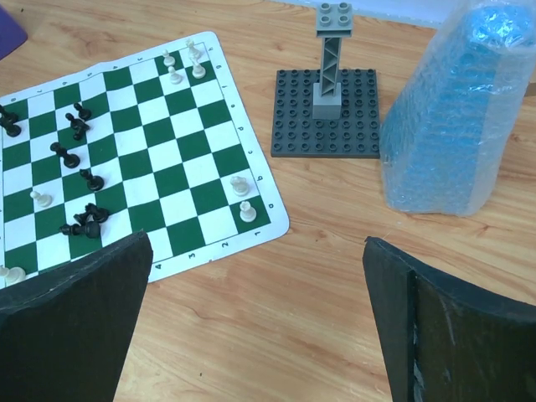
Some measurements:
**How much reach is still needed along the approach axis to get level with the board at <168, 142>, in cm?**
25.8 cm

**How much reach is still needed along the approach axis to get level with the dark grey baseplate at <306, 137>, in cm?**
24.3 cm

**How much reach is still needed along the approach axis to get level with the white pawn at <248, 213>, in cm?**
15.6 cm

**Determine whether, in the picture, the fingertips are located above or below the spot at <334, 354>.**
Above

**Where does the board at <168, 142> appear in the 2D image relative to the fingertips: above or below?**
Above

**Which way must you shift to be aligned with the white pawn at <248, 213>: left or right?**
Left

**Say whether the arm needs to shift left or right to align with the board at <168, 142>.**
Left

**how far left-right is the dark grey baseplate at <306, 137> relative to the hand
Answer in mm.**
Right: 48 mm

